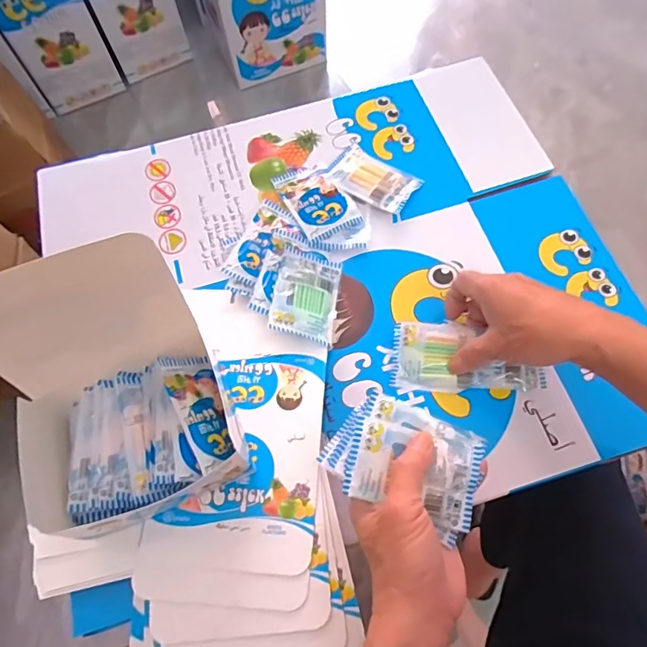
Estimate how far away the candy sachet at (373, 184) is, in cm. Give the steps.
Edge pixels: (334, 159), (407, 201)
Physical size ≈ 9.7 cm
Size in pixels = √((407 - 334)² + (201 - 159)²) = 84 px
Focal length ≈ 480 px
Distance from the camera = focal length · physical size / size in pixels = 480 · 9.7 / 84 = 55.4 cm
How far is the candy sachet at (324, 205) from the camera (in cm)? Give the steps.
Edge pixels: (296, 171), (335, 235)
Physical size ≈ 8.5 cm
Size in pixels = √((335 - 296)² + (235 - 171)²) = 75 px
Distance from the camera = focal length · physical size / size in pixels = 480 · 8.5 / 75 = 54.4 cm
